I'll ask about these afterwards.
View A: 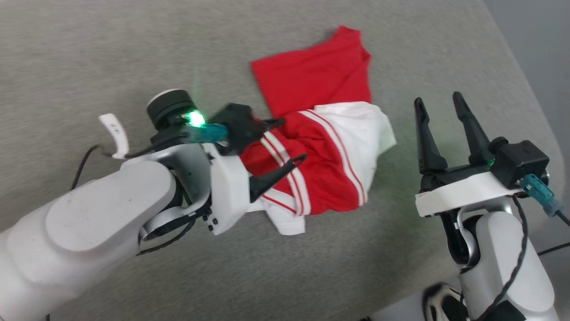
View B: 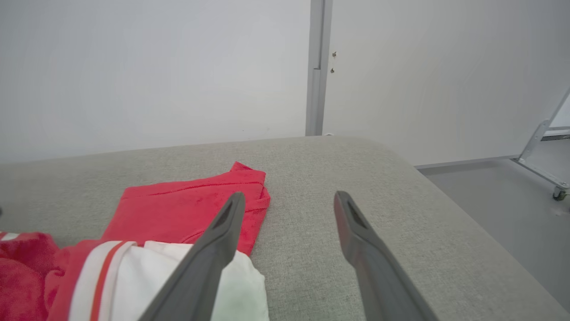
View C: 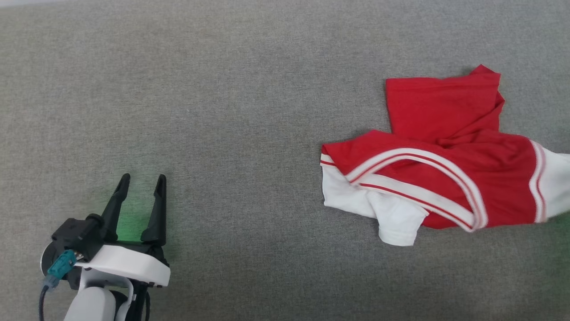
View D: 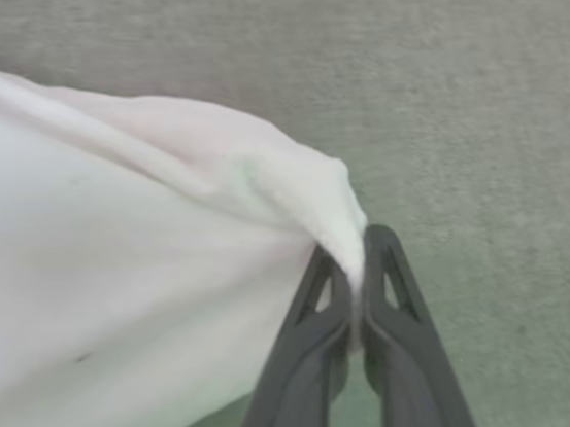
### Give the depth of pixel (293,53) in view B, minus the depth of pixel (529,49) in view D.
13.2 in

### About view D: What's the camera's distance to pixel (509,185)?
5.8 in

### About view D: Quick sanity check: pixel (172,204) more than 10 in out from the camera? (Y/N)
N

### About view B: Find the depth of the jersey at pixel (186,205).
8.5 in

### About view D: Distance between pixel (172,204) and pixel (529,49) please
4.8 in

